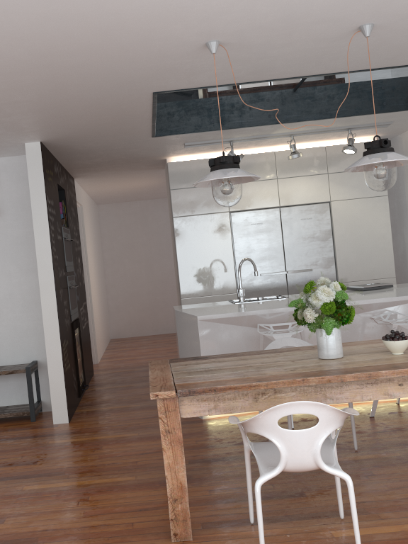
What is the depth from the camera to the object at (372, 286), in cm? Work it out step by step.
Opposite edges: (346, 288), (393, 285)
Real size parallel to the image plane ≈ 42.9 cm
Apparent size = √((393 − 346)² + (288 − 285)²) = 47 px
Focal length ≈ 630 px
Distance = focal length × real size ÷ apparent size = 630 × 42.9 ÷ 47 = 575.0 cm
